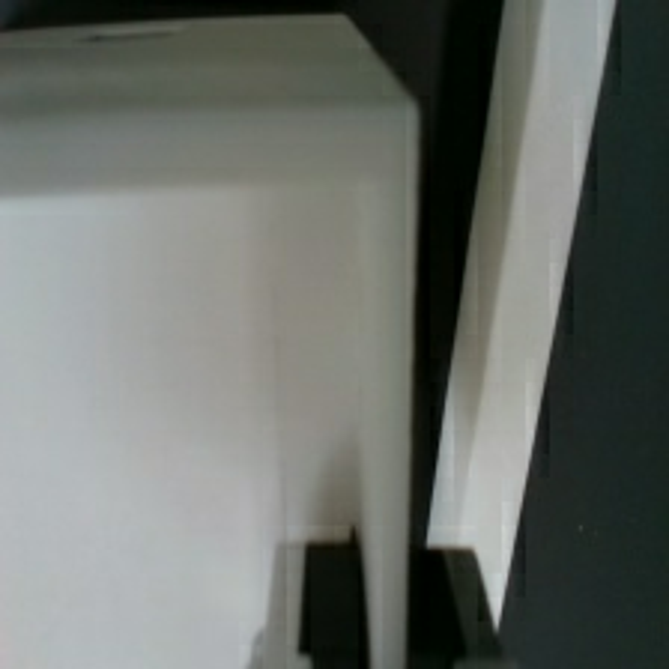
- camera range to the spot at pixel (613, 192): 7 in
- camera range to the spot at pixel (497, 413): 6 in
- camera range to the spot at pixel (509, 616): 8 in
